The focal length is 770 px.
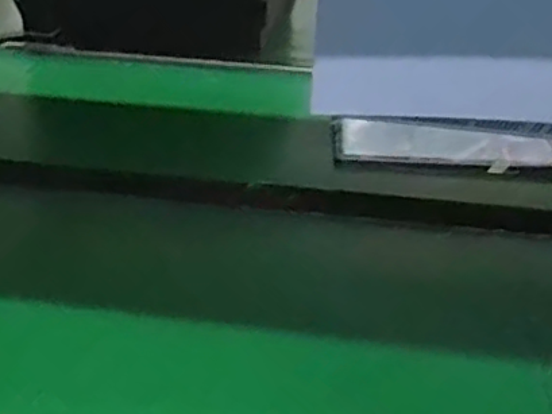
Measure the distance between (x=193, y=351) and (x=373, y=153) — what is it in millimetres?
366

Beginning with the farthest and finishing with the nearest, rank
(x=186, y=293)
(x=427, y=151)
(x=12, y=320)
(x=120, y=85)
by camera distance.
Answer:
(x=120, y=85)
(x=427, y=151)
(x=186, y=293)
(x=12, y=320)

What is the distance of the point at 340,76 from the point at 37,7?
1.861 ft

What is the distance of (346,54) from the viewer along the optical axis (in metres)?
0.69

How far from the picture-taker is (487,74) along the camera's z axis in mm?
675

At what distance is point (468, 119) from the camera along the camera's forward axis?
2.306ft

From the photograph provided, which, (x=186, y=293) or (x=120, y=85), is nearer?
(x=186, y=293)

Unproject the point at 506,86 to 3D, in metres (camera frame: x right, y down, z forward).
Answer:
(0.203, -0.106, 0.679)

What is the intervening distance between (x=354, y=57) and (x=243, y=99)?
30.8 cm

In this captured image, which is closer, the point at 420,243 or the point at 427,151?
the point at 420,243

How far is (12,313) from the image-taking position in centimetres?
62.3

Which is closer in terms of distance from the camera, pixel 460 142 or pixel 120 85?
pixel 460 142

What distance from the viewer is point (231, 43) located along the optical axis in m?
1.09

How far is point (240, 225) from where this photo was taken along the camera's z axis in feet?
2.58

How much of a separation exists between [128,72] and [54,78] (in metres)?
0.10

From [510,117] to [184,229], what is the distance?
1.104 ft

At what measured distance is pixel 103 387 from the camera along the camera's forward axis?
22.77 inches

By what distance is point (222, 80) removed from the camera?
1.03 metres

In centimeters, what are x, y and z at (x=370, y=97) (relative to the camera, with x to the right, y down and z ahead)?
(8.7, -10.0, 70.7)

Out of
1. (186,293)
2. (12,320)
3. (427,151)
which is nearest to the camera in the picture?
(12,320)

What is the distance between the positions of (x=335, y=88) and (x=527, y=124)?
177mm

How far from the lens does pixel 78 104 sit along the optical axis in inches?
38.48

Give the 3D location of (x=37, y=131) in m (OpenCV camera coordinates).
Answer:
(-0.299, -0.094, 0.964)
